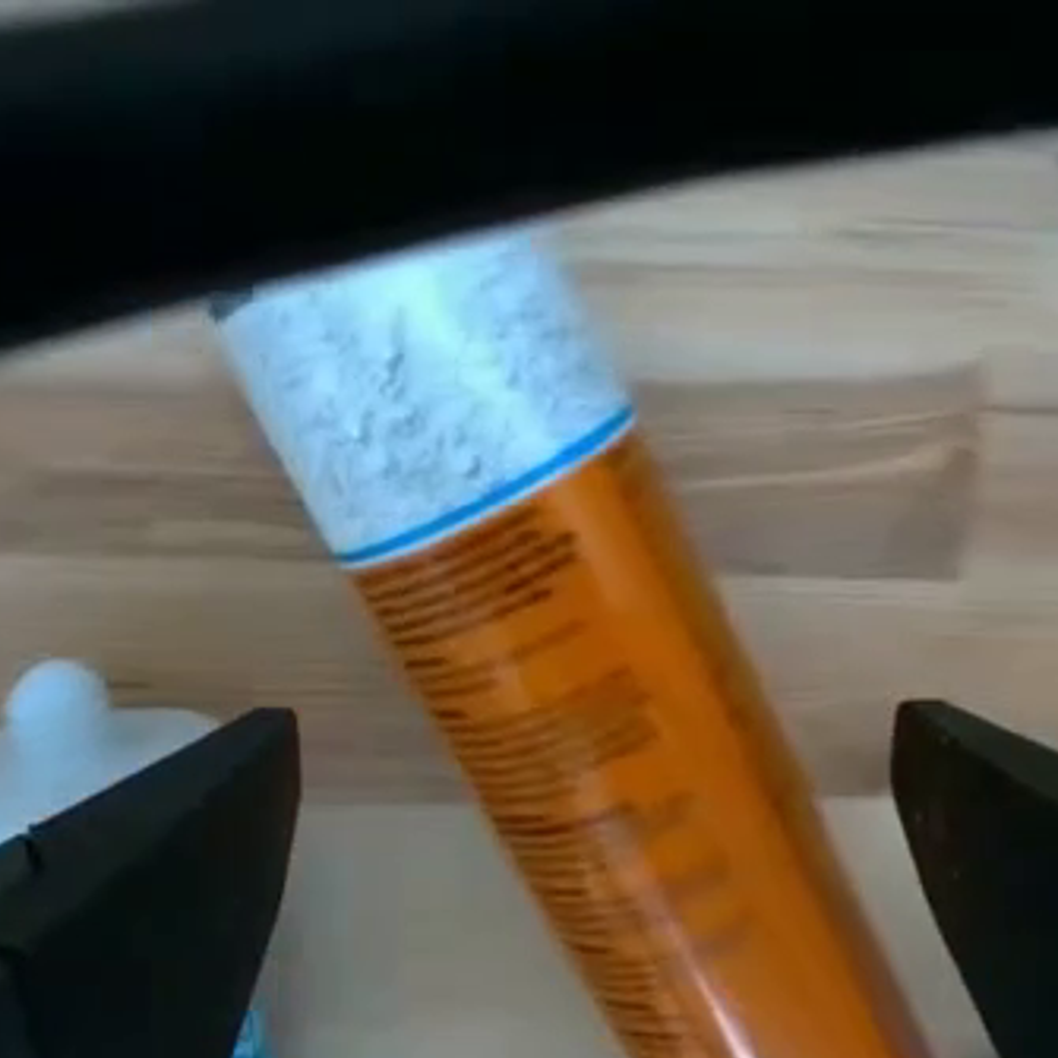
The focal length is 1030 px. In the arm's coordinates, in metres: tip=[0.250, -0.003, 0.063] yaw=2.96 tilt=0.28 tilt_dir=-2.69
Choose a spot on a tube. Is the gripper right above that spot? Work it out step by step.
Tube: at (585, 709)
Spot straight below the gripper: (538, 679)
Error right in the image ≈ 0.007 m
Error up in the image ≈ -0.005 m
Image right, in the arm's axes = (cos(yaw), sin(yaw)) = (cos(2.96), sin(2.96)) = (-0.984, 0.181)
Image up, in the arm's axes = (-sin(yaw), cos(yaw)) = (-0.181, -0.984)
Move = error right · image right + error up · image up = 0.007 · (-0.984, 0.181) + (-0.005) · (-0.181, -0.984) = (-0.006, 0.006) m
Goal = tip + move = (0.250, -0.003) + (-0.006, 0.006) = (0.244, 0.003) m
Length of the move = √((-0.006)² + 0.006²) = 0.008 m
Lined up (within 0.02 m)? 0.008 < 0.02, so yes
